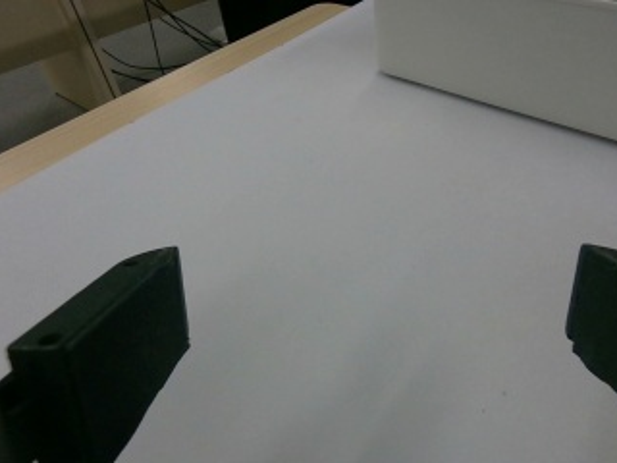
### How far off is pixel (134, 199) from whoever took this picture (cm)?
The depth of pixel (134, 199) is 30.6 cm.

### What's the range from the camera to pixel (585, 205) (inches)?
The range from the camera to pixel (585, 205) is 10.3 in.

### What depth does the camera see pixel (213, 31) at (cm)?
Pixel (213, 31) has a depth from the camera of 183.1 cm.

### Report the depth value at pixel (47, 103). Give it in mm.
Pixel (47, 103) appears at a camera distance of 1896 mm.

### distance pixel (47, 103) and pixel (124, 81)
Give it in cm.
Taking depth into account, pixel (47, 103) and pixel (124, 81) are 33.2 cm apart.

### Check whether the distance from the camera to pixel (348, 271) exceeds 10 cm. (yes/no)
Yes.

